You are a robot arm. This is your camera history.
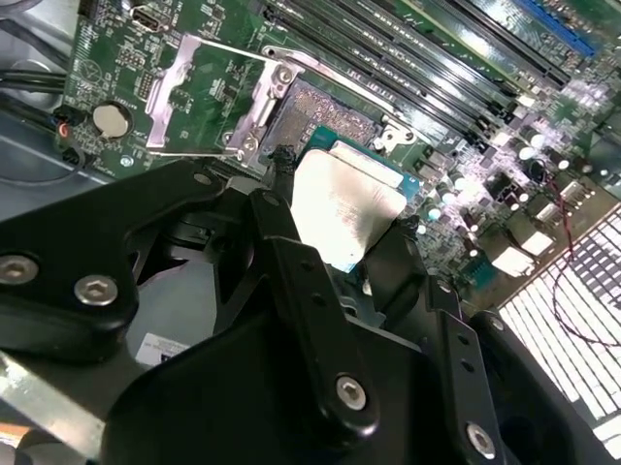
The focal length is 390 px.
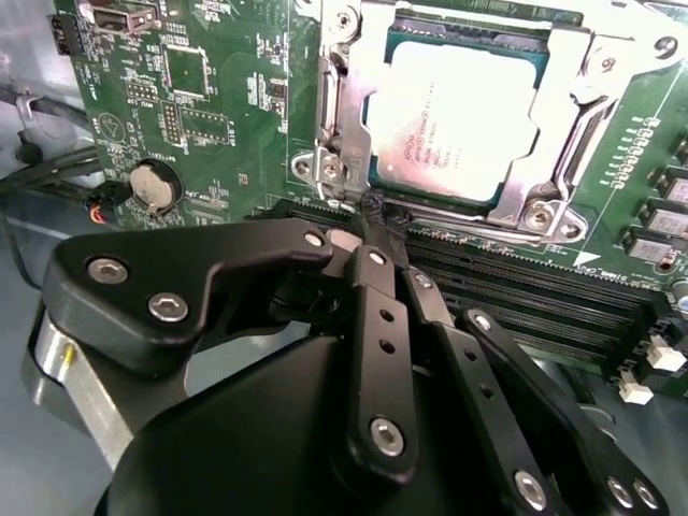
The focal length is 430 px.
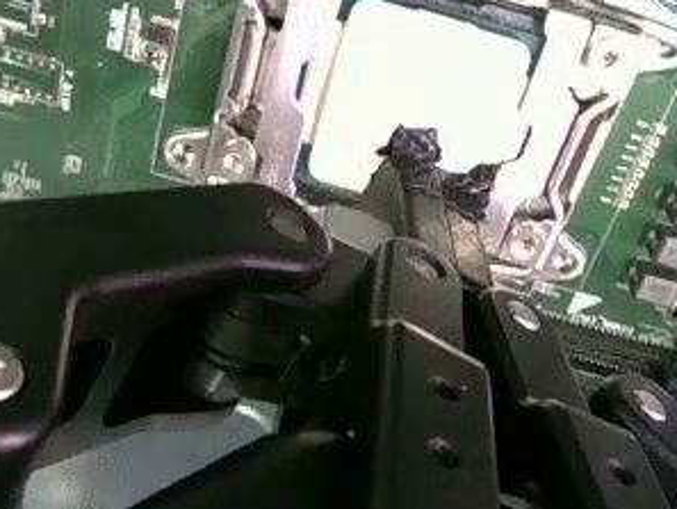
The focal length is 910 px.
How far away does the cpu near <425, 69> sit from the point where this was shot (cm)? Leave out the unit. 18.8
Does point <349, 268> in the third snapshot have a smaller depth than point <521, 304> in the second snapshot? yep
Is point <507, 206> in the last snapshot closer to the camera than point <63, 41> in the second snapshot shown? nope
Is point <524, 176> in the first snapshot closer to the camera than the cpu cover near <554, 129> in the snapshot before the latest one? nope
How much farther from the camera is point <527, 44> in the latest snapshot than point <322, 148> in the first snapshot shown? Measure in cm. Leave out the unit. 5.1
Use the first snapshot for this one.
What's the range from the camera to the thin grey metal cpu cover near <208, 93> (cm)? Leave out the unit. 22.1
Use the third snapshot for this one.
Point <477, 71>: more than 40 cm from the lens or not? nope
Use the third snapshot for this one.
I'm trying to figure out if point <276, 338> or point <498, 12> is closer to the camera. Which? point <276, 338>
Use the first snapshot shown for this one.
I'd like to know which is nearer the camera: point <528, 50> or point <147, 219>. point <147, 219>
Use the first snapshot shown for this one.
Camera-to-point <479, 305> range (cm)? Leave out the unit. 27.7
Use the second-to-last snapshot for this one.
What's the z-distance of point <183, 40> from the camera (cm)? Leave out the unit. 14.2
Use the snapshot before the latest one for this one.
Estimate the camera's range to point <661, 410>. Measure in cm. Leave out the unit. 16.3
